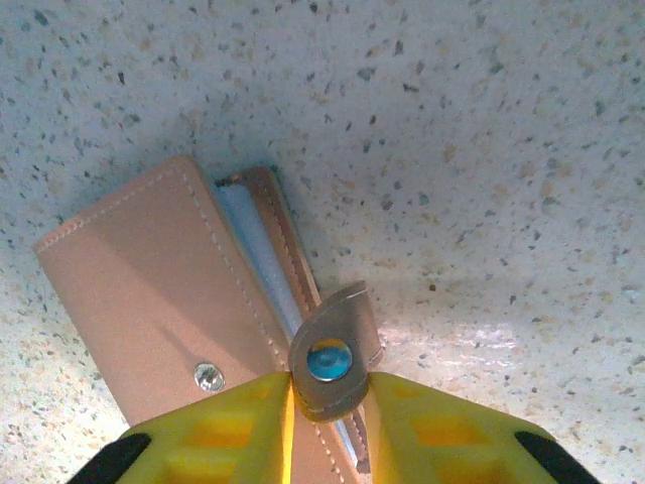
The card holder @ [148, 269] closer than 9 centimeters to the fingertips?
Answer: Yes
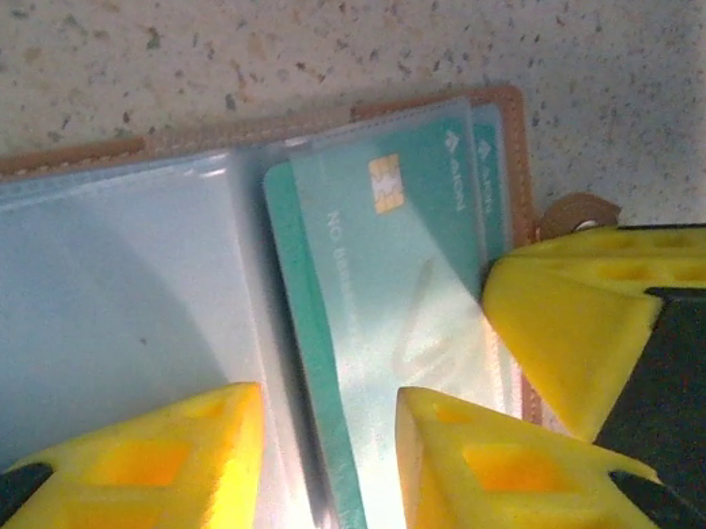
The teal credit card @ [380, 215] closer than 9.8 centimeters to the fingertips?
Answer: Yes
